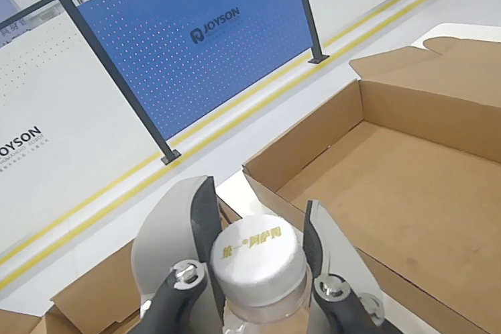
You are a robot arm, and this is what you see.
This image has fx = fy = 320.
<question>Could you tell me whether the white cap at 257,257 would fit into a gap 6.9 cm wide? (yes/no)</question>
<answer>yes</answer>
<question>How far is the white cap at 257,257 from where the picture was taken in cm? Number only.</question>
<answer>11.4</answer>
